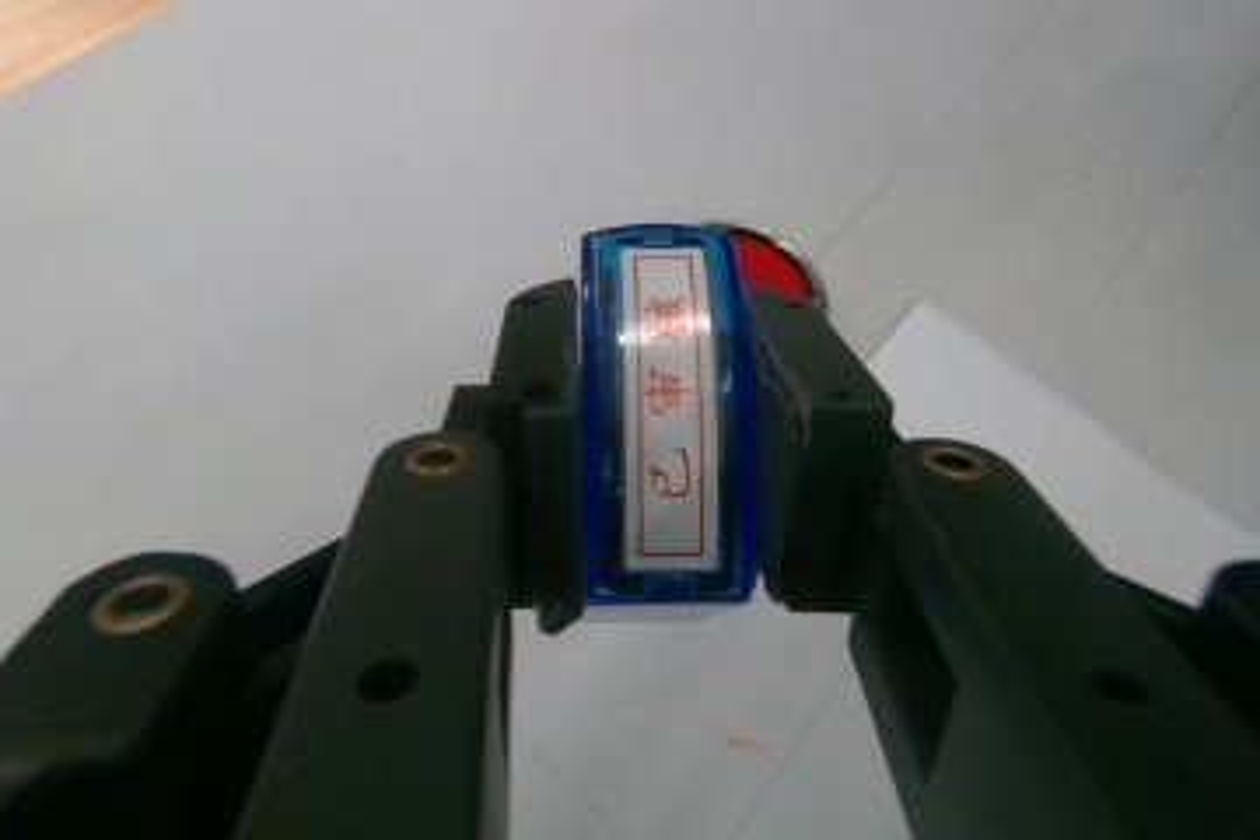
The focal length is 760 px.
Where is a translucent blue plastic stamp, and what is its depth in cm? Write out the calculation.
Location: (666, 341)
Endpoints: (668, 225), (668, 600)
Span in pixels = 600 - 225 = 375 px
Real span ~ 5.5 cm
Depth = focal length * real span / span in pixels = 760 * 5.5 / 375 = 11.1 cm
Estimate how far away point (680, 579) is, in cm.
10.1
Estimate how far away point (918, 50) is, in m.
0.35
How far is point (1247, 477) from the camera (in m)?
0.25
